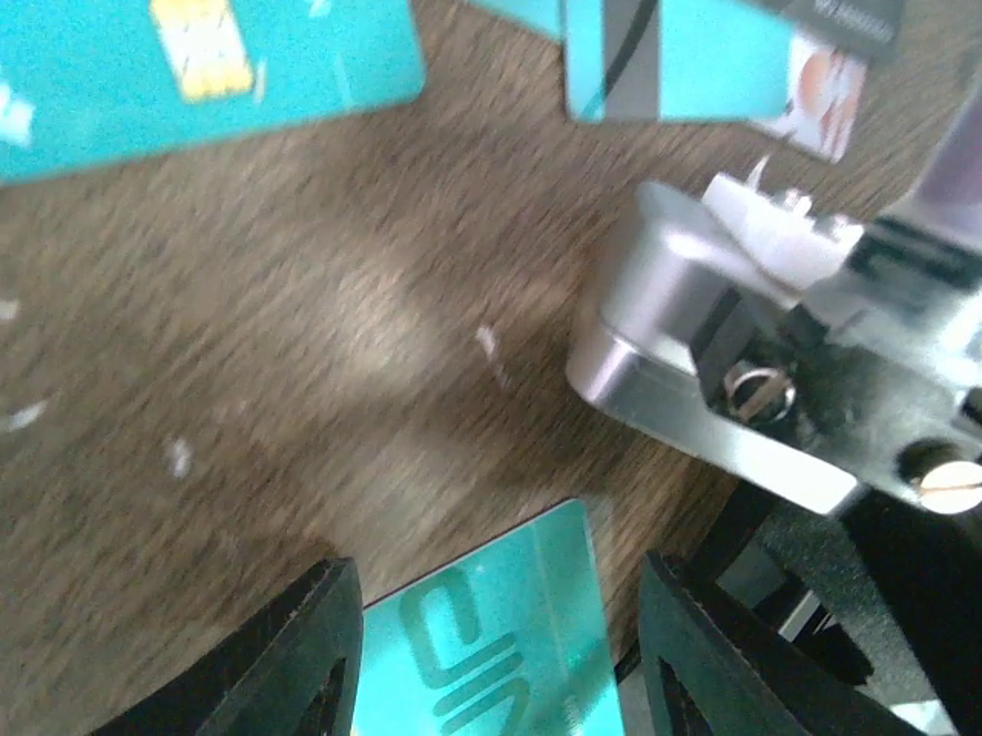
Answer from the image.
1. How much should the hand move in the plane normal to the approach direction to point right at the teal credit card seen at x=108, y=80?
left 44 mm, up 73 mm
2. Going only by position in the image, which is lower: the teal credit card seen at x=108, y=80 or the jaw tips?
the jaw tips
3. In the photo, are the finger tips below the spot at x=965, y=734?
no
